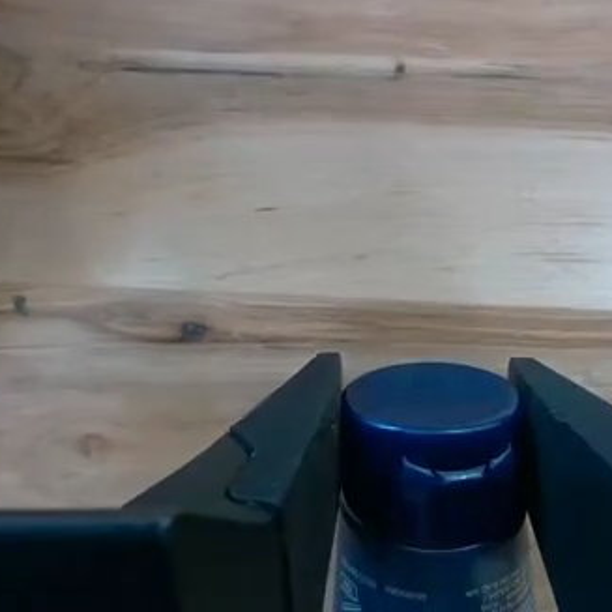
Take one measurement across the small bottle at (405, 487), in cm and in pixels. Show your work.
Real size ~ 2.5 cm
Edge pixels: (343, 487), (521, 487)
Apparent size = 521 - 343 = 178 px
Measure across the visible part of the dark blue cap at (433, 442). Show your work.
Real size ~ 2.9 cm
Edge pixels: (433, 364), (433, 547)
Apparent size = 547 - 364 = 183 px
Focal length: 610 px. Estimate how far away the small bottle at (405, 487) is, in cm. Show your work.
Depth = focal length * real size / apparent size = 610 * 2.5 / 178 = 8.6 cm
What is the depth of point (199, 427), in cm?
12.0
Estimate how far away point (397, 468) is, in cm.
8.2
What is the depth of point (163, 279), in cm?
11.7
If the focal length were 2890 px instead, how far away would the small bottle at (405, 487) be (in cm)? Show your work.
Depth = focal length * real size / apparent size = 2890 * 2.5 / 178 = 40.6 cm
